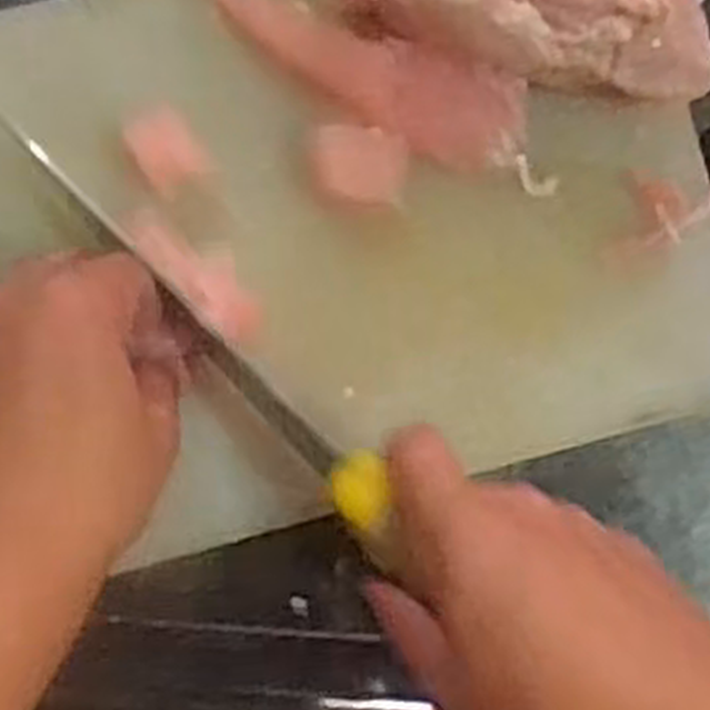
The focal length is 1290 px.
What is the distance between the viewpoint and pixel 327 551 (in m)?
0.451

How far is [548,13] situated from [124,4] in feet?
0.483

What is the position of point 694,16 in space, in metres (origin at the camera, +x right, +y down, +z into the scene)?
(0.113, -0.112, 0.439)

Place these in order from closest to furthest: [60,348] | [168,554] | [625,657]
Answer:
1. [625,657]
2. [60,348]
3. [168,554]

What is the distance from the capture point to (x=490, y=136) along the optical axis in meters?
0.458

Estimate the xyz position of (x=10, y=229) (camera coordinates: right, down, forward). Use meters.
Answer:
(-0.120, -0.043, 0.452)

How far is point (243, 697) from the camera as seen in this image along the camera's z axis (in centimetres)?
44.3

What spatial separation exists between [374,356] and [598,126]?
114 millimetres

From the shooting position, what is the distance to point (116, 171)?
0.456 meters

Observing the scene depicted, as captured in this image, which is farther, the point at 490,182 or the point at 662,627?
the point at 490,182

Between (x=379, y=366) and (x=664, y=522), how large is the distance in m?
0.121

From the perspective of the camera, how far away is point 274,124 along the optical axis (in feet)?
1.493

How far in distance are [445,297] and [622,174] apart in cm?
7.7

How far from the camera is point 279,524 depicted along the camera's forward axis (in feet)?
1.473

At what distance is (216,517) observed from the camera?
446 millimetres

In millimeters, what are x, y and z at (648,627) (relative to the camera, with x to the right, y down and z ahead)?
(78, 72, 340)

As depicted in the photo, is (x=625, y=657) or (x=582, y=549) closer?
(x=625, y=657)

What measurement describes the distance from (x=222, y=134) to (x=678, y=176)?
0.162 metres

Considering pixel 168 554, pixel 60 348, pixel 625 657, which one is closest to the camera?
pixel 625 657

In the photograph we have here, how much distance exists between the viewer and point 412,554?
1.266 ft

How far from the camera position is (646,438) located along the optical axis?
47.7 cm

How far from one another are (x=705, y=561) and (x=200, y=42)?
260mm

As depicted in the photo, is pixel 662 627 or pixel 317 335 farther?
pixel 317 335
